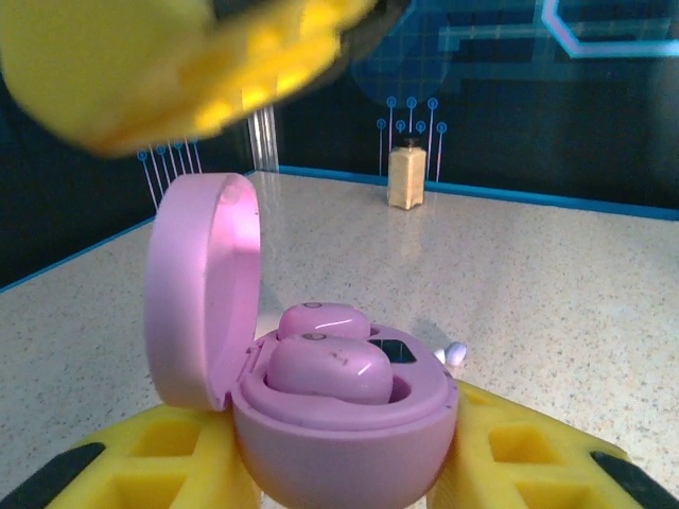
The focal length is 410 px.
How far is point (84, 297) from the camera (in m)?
0.44
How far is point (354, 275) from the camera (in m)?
0.46
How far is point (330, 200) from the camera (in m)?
0.66
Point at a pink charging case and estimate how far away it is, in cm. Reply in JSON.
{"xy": [316, 451], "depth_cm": 5.5}
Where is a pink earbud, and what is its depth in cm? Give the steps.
Pixel: (341, 320)
Opposite edges: (280, 320), (368, 320)
Size in pixels = 368 - 280 = 88 px
Physical size: about 1.8 cm
Depth = focal length * physical size / size in pixels = 410 * 1.8 / 88 = 8.4 cm
